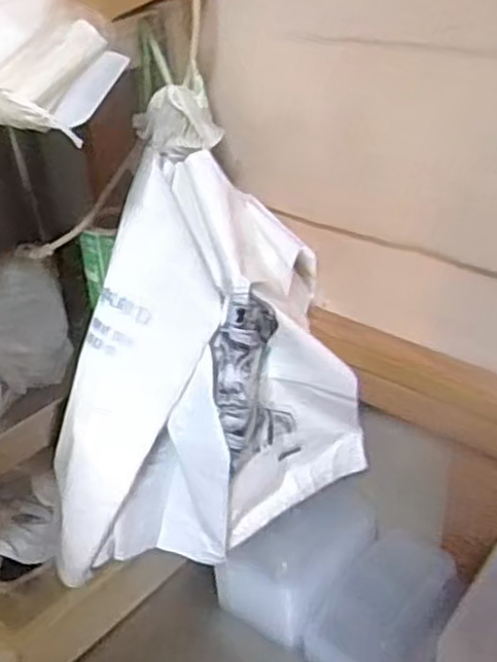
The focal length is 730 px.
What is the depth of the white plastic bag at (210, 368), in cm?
65.2
